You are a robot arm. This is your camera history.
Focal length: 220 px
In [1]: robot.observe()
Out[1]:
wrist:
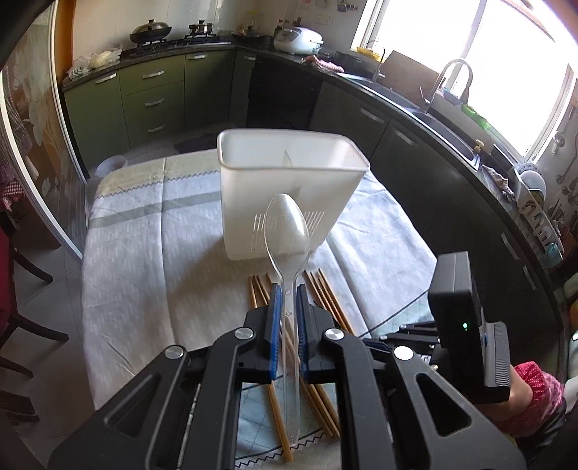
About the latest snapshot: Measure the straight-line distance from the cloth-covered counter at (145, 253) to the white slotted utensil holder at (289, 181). ~9.0 inches
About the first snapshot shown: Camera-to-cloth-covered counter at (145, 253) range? ~10.5 inches
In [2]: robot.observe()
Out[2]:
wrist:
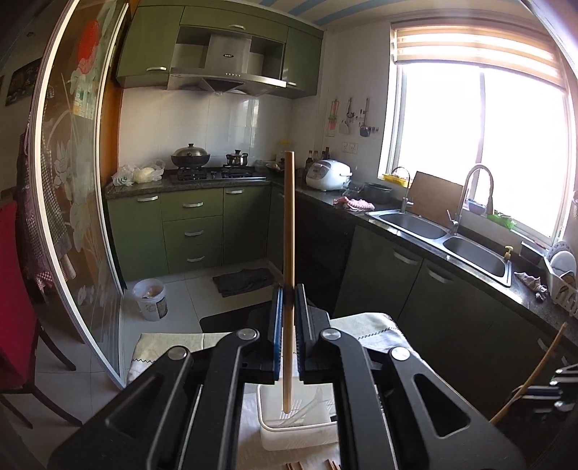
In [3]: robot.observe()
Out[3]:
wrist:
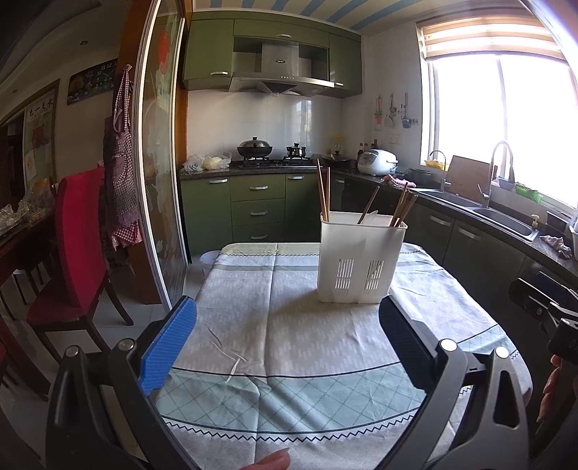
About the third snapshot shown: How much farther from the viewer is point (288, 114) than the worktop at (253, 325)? ~71.3 inches
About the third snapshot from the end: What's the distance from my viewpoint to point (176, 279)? ~10.2 inches
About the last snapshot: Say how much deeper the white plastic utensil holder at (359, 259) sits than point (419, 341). ~11.3 inches
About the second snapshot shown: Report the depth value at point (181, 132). ~66.1 inches
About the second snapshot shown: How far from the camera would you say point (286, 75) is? ~62.0 inches
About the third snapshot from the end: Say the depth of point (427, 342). ~6.5 inches
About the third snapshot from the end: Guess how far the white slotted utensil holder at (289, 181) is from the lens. ~7.5 inches
